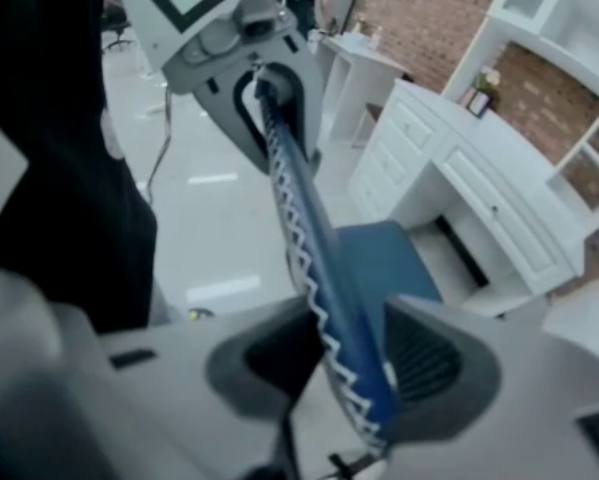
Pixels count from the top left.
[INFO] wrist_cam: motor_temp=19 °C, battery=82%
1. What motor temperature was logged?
19 °C
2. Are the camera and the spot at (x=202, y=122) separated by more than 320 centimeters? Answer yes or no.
No
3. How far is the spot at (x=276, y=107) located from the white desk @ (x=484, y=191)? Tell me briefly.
~67.1 centimeters
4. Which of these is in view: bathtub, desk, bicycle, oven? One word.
Desk
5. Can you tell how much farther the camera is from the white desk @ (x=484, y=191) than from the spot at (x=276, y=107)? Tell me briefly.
Something like 28.5 centimeters.
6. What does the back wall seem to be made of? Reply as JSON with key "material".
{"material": "brick"}
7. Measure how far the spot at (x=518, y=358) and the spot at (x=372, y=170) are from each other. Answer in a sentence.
My estimate is 109.5 centimeters.
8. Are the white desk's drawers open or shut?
They're shut.
